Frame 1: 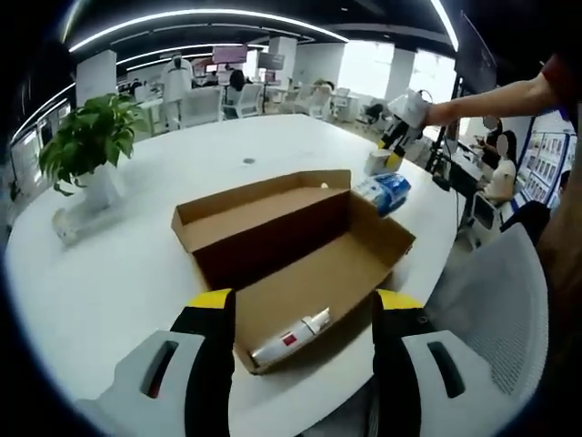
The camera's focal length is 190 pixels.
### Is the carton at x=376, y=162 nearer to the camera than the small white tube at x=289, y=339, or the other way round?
the small white tube

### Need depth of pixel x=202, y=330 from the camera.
6 cm

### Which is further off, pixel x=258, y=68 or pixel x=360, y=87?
pixel x=360, y=87

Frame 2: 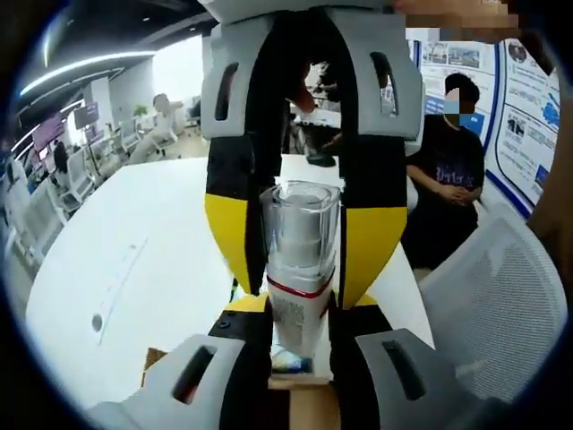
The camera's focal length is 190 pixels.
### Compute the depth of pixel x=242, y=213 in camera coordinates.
6 cm

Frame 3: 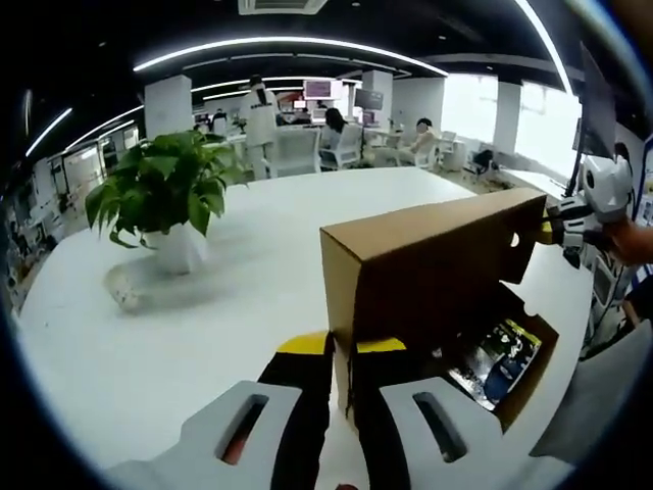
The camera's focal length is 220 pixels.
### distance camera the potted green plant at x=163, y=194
28 cm

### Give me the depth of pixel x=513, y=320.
24 cm

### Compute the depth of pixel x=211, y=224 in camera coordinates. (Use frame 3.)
59 cm

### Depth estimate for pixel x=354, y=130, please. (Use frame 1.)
400 cm

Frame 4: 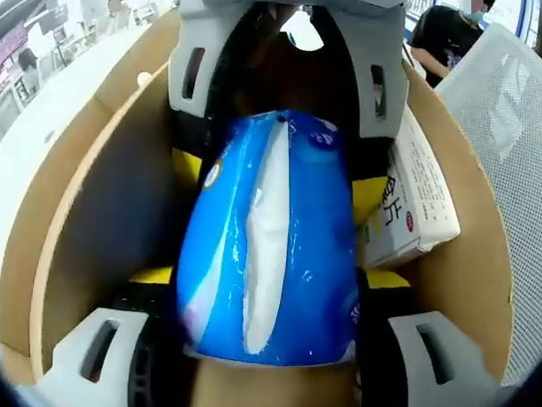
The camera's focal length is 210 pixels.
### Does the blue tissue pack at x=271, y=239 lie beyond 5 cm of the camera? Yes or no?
yes

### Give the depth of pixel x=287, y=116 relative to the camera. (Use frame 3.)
495 cm

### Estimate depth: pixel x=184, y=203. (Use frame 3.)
32 cm

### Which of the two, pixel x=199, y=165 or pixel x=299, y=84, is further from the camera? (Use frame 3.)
pixel x=299, y=84

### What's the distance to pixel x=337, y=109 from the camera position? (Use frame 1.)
441 cm

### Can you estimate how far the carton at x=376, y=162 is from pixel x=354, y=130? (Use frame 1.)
411 cm

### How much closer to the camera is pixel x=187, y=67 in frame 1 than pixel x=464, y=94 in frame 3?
229 cm

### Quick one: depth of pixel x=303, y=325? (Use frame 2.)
9 cm

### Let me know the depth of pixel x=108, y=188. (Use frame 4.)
6 cm

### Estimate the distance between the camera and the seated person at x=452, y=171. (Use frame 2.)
64 cm

